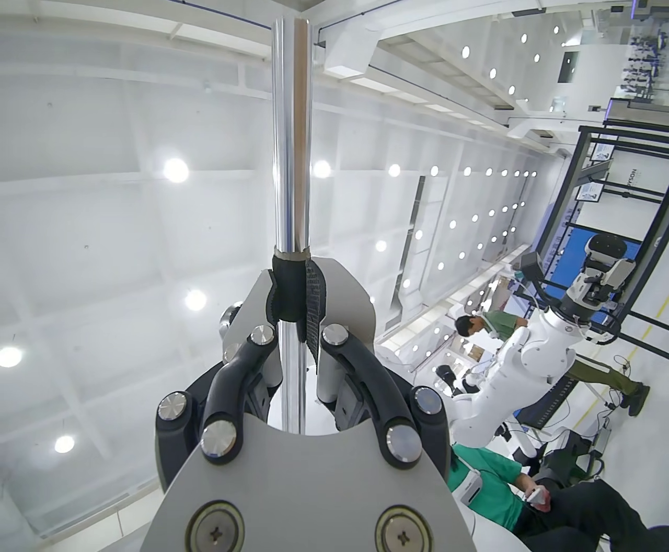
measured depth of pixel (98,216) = 2.51 metres
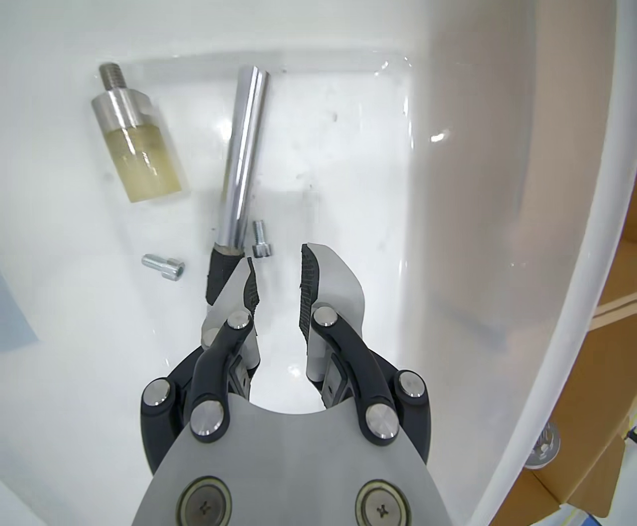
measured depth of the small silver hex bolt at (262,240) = 0.15 metres
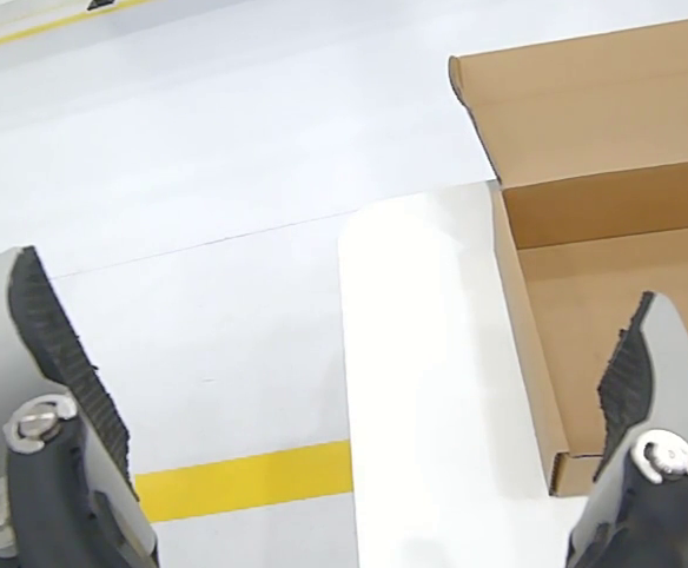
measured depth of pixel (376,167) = 1.50 metres
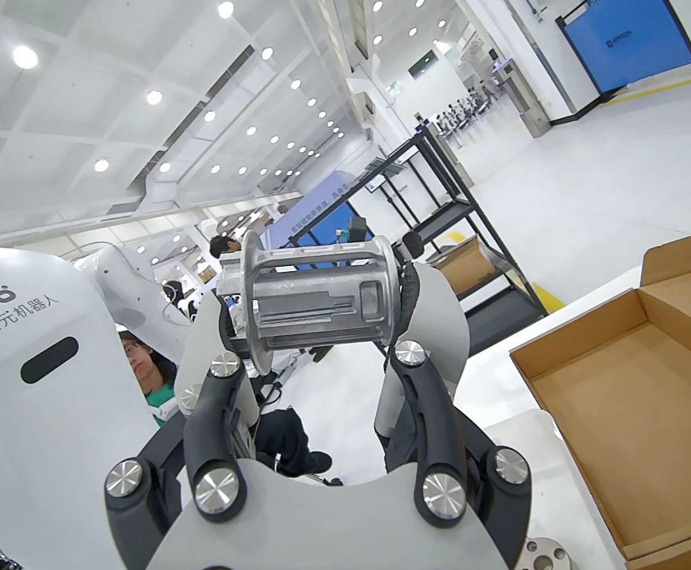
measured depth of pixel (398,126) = 5.00 metres
